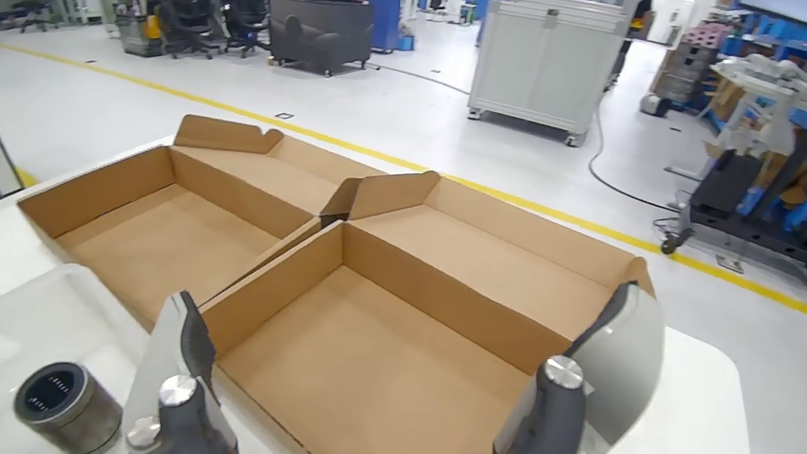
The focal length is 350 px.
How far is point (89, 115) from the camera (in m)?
2.21
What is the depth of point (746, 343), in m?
1.18
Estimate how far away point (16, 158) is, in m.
1.76
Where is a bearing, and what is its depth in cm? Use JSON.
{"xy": [66, 409], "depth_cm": 23.4}
